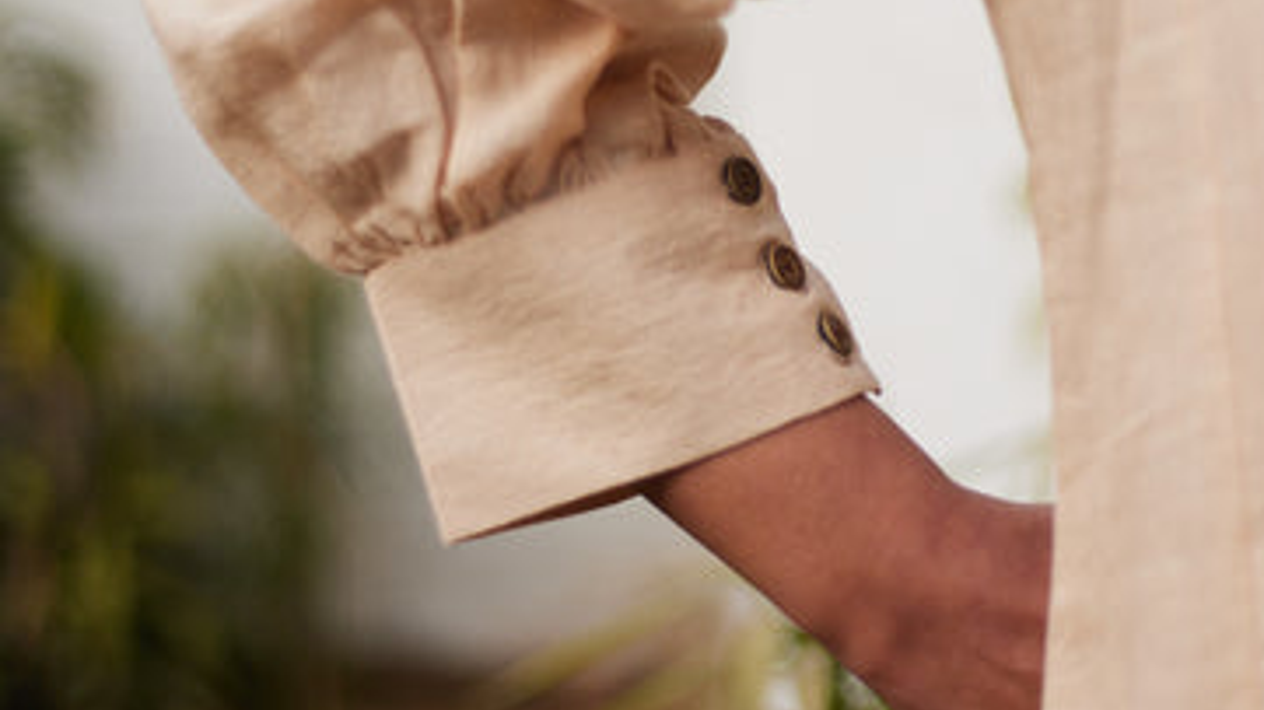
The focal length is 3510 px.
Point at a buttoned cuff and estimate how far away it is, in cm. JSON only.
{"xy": [610, 337], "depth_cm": 101.9}
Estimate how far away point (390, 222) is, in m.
1.044
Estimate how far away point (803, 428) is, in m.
1.014
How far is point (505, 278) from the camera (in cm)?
103.2
